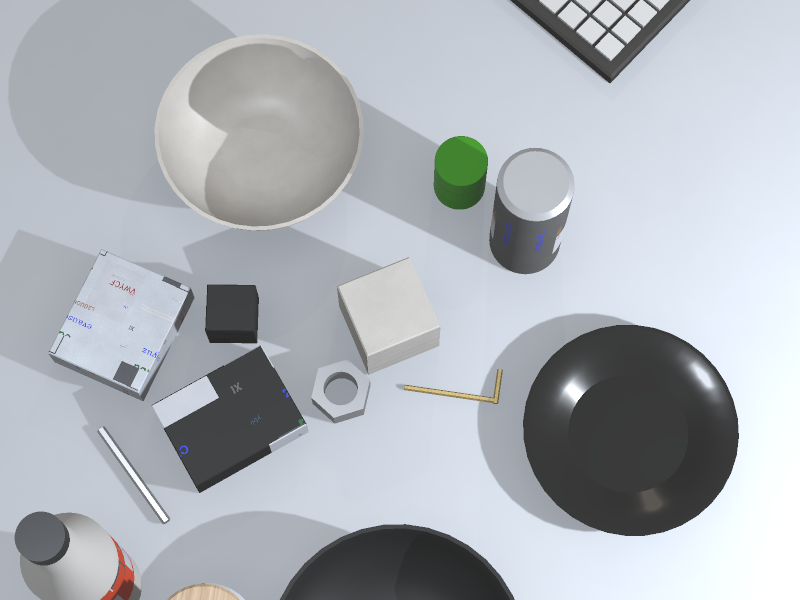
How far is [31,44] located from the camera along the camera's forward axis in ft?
4.813

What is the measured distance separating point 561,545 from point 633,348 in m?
0.153

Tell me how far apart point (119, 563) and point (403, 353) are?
0.264m

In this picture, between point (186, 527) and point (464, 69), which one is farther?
point (464, 69)

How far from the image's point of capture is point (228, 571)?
1355 mm

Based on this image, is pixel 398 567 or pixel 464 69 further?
pixel 464 69

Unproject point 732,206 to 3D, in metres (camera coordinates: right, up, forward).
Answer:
(0.250, 0.070, 1.429)

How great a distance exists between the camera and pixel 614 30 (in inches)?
57.10

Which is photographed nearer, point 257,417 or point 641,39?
point 257,417

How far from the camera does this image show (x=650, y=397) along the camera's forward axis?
138.5 centimetres

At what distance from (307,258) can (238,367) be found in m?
0.106

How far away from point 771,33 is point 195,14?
0.446m

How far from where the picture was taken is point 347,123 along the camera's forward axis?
4.650 feet

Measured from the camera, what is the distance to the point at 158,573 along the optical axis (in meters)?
1.354

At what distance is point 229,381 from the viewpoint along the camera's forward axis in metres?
1.365

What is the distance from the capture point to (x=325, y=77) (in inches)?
56.00

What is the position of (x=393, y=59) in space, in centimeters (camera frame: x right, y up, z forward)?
(-0.5, 18.5, 146.3)
